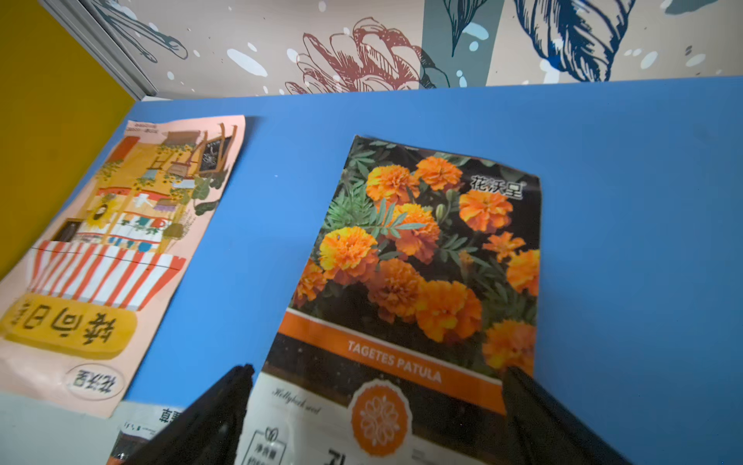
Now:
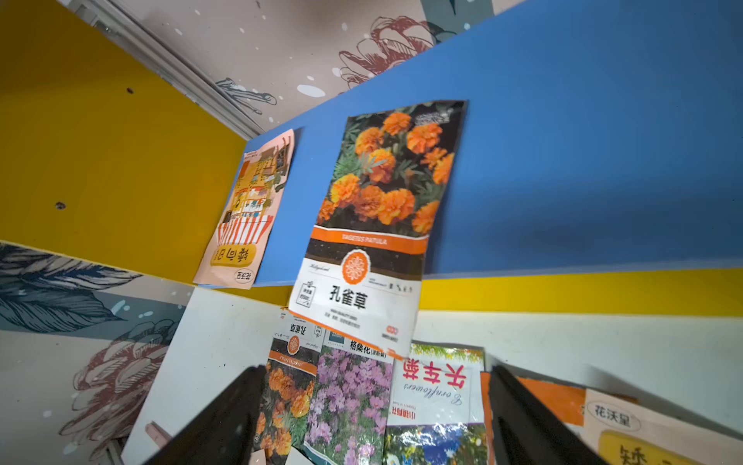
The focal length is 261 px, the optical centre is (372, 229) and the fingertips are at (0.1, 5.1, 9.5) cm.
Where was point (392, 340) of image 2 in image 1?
out of view
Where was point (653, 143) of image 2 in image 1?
out of view
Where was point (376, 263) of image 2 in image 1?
[423, 417]
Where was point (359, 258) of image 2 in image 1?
[388, 401]
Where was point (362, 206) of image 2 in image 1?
[382, 292]
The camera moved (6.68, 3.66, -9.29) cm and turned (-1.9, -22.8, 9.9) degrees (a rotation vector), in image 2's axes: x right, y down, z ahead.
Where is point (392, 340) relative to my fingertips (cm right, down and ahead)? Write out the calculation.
Same point in image 1: out of view, so can't triangulate
Depth ≈ 15.5 cm
Right of the camera ≈ 1.2 cm
Down from the camera ≈ 6.1 cm
Offset = (right, down, depth) - fingertips = (1.2, 6.1, 15.5) - (0.1, 5.1, 9.5) = (1.1, 1.0, 6.0) cm
Is that point where the fingertips would close? no
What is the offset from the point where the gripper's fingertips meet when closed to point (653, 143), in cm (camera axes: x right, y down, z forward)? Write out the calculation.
Same point in image 1: out of view, so can't triangulate
Depth ≈ 12.4 cm
Right of the camera ≈ 13.4 cm
Down from the camera ≈ -3.8 cm
Offset = (right, down, depth) - fingertips = (13.4, -3.8, 12.4) - (0.1, 5.1, 9.5) = (13.3, -8.9, 2.9) cm
Is that point where the fingertips would close? no
